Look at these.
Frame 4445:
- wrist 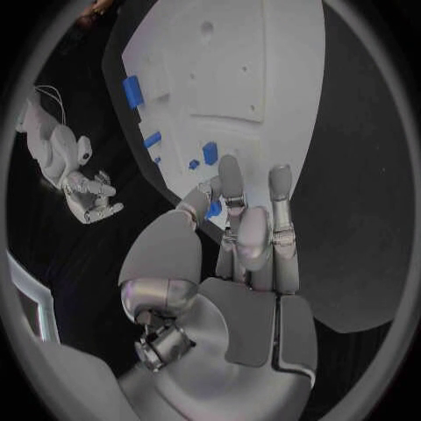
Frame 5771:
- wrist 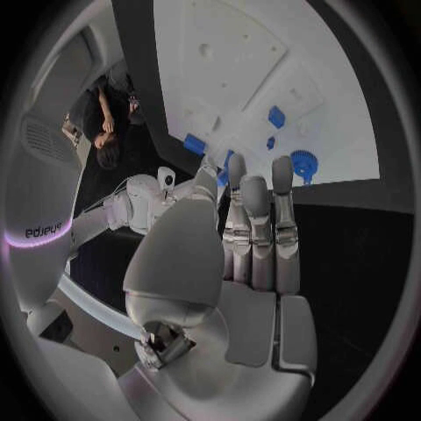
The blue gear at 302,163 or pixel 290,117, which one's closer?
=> Pixel 290,117
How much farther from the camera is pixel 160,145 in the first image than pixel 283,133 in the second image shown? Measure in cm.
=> 9.7 cm
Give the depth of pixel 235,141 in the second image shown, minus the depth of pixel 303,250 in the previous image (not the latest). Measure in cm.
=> 7.8 cm
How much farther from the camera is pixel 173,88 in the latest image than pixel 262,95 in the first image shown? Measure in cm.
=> 8.4 cm
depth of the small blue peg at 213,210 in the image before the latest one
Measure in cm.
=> 24.7 cm
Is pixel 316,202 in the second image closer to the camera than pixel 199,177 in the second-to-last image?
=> No
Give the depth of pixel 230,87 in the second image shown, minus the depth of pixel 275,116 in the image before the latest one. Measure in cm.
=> 4.0 cm
